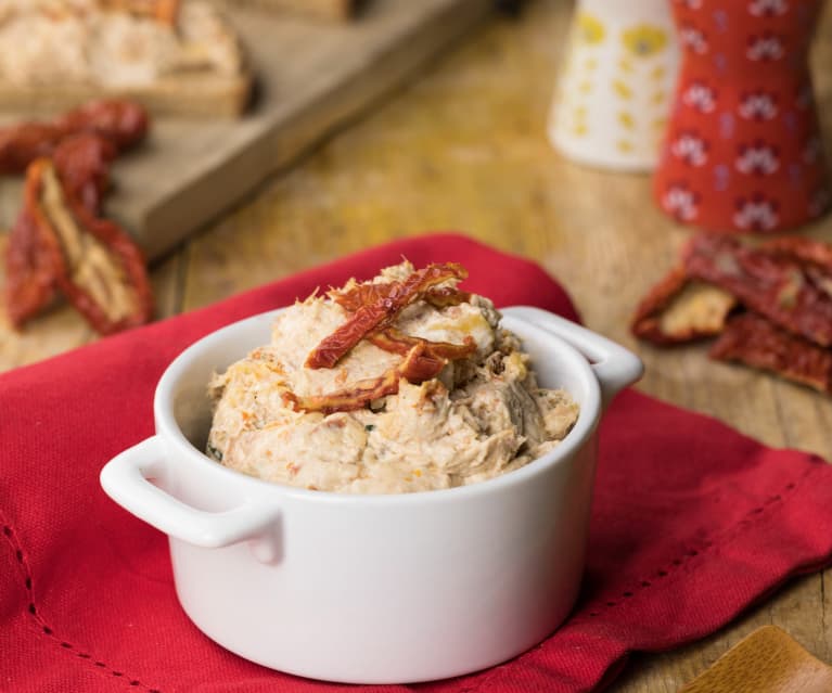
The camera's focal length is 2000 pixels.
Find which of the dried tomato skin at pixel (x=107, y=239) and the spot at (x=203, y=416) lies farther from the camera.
The dried tomato skin at pixel (x=107, y=239).
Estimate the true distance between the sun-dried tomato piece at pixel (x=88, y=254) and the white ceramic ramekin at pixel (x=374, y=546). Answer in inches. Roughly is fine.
10 in.
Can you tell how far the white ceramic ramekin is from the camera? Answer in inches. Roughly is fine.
15 in.
